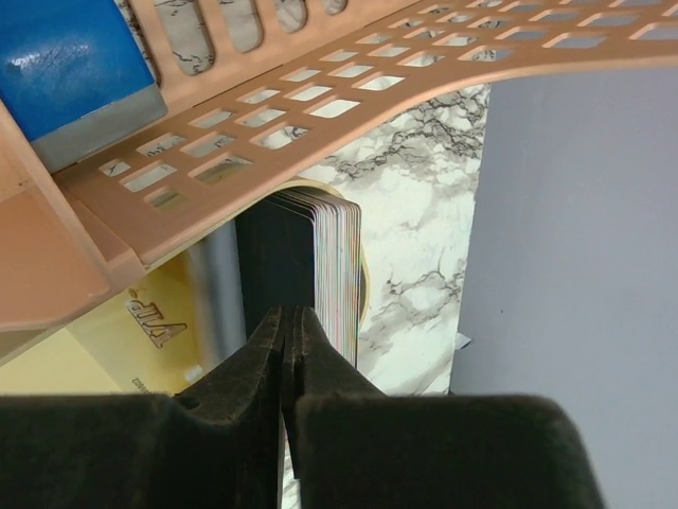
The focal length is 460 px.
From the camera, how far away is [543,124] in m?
0.339

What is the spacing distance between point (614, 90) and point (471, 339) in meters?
0.255

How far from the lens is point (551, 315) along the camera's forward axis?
0.388 m

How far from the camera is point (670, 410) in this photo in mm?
334

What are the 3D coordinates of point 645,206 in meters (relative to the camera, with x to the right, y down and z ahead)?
(0.198, -0.031, 0.307)

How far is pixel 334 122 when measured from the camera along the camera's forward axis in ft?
0.420

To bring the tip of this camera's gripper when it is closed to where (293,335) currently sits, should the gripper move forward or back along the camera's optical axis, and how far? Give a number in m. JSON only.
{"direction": "back", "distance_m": 0.035}

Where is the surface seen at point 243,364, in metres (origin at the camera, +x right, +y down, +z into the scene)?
(-0.020, 0.022, 0.093)

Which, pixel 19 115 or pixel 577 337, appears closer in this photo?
pixel 19 115

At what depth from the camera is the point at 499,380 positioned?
452 millimetres

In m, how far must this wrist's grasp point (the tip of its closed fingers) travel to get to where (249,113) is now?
0.068

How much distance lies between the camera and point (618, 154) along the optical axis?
308 millimetres

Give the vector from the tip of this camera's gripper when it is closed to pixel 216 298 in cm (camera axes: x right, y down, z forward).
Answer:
(-3.8, 0.0, 4.9)

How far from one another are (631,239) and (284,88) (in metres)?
0.270

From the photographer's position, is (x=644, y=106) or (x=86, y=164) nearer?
(x=86, y=164)

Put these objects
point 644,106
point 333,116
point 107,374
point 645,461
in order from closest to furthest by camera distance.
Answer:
point 333,116
point 107,374
point 644,106
point 645,461

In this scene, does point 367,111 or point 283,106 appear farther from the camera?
point 283,106

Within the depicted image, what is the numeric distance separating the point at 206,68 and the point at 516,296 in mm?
328

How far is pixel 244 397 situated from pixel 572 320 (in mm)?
361

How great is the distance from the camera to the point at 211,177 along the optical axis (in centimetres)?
11.8

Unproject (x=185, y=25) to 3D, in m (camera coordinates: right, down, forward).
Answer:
(-0.057, -0.085, 0.167)

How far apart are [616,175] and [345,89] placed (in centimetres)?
24.5

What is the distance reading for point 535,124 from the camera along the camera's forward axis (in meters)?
0.343

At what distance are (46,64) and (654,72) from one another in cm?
31.2

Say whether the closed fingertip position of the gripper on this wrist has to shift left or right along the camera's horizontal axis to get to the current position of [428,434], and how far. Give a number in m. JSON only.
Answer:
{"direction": "right", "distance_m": 0.022}

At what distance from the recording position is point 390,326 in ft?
1.061

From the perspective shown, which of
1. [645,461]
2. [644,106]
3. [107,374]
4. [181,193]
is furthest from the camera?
[645,461]
